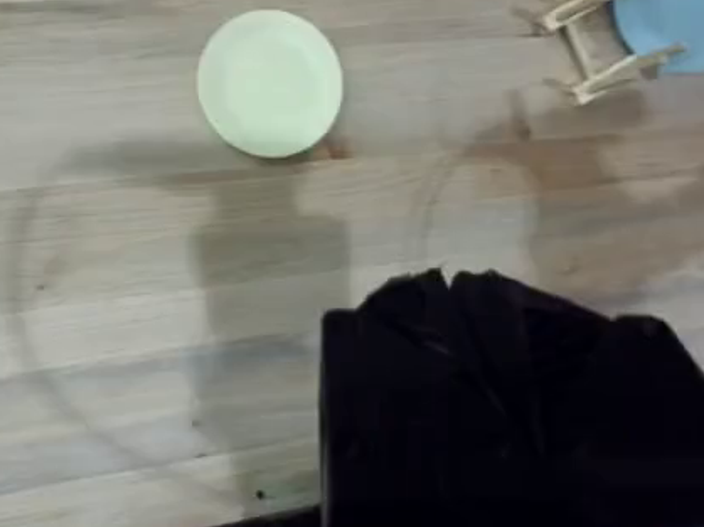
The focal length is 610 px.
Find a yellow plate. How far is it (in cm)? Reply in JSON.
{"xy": [270, 73], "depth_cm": 48.8}
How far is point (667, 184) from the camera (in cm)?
56.6
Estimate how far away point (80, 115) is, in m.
0.47
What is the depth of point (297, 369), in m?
0.51
